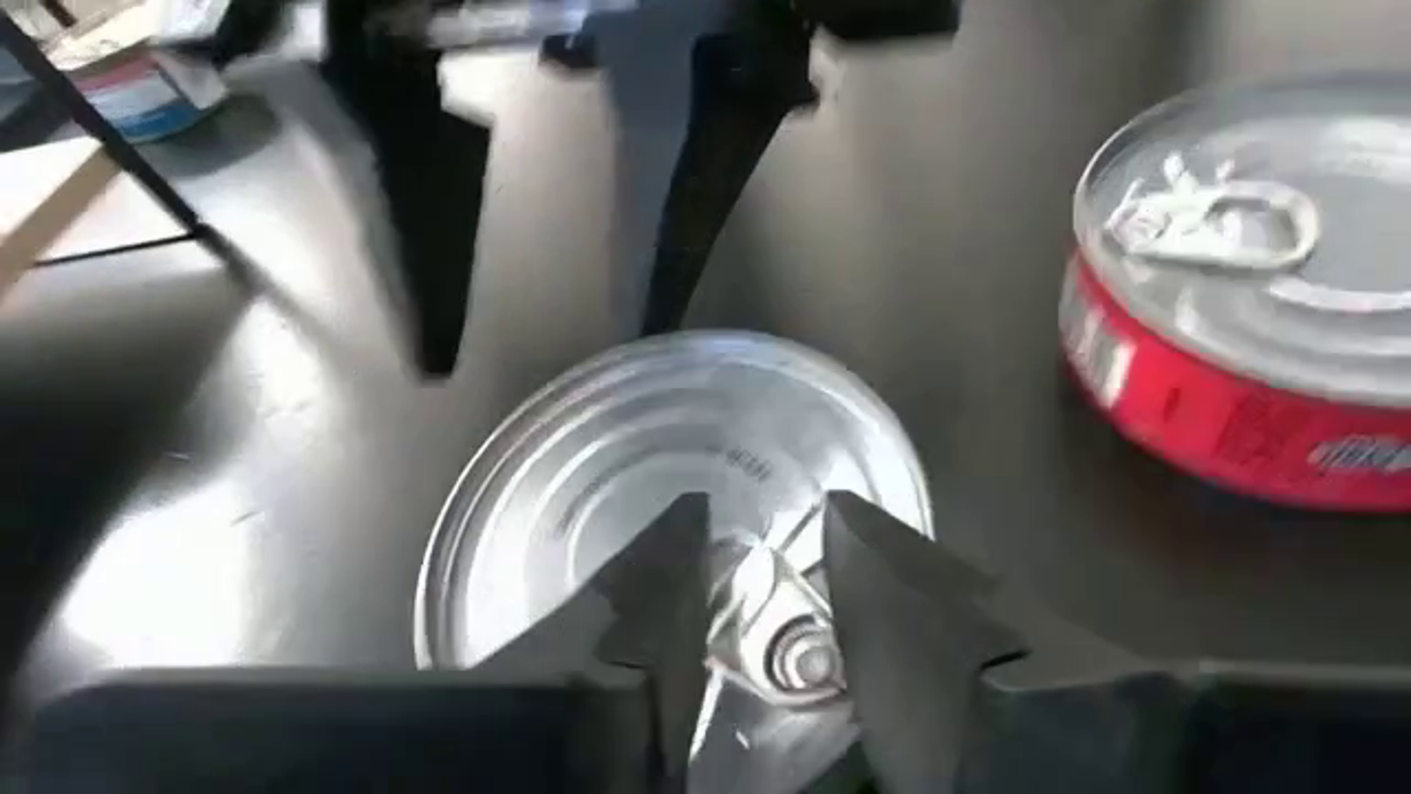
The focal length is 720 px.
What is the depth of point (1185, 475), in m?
0.124
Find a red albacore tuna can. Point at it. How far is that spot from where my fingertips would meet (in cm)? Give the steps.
Where the fingertips would meet: at (777, 528), depth ≈ 11.0 cm
Red albacore tuna can: at (1301, 223), depth ≈ 11.0 cm
Ahead = object depth − fingertip depth = 11.0 − 11.0 = 0.0 cm
Right of the fingertips ≈ 8.2 cm
Down from the fingertips ≈ -4.7 cm
Straight-line distance = √(ahead² + right² + down²) = √(0.0² + 8.2² + (-4.7)²) = 9.5 cm
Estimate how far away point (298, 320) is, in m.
0.213
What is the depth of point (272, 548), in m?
0.164
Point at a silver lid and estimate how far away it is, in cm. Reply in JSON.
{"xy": [1242, 208], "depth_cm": 11.6}
